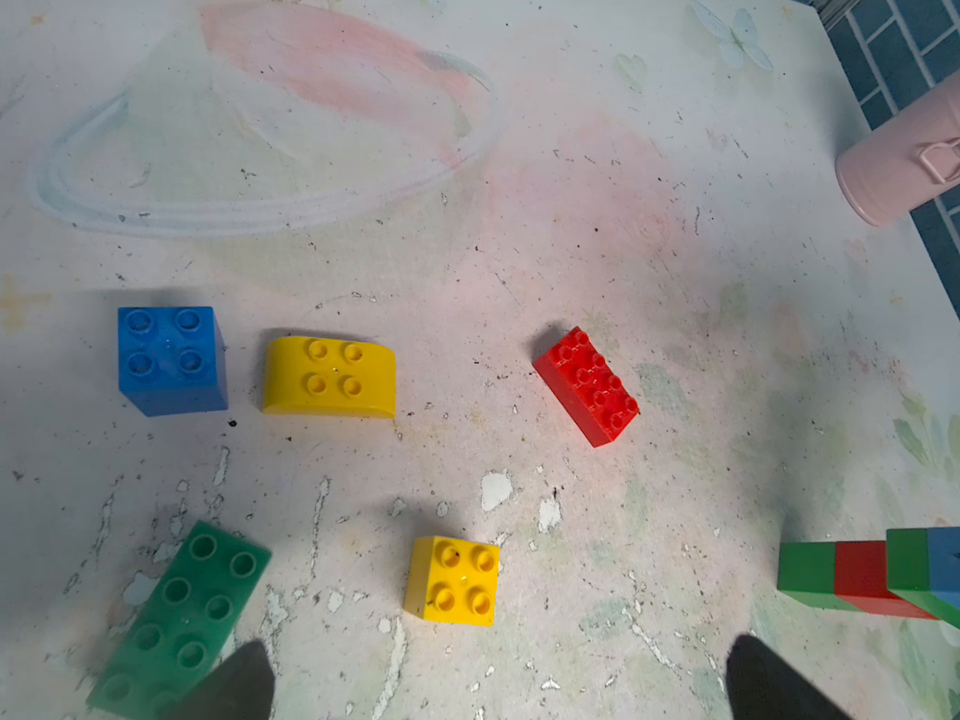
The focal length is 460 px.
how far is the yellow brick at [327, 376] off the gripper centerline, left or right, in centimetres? left 8.2
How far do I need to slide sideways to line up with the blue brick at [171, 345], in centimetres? left 13.0
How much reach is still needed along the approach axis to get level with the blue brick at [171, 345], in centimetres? 10.9
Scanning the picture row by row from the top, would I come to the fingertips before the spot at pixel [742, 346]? no
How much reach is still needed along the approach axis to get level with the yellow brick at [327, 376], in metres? 0.138
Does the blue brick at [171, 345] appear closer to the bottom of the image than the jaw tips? no
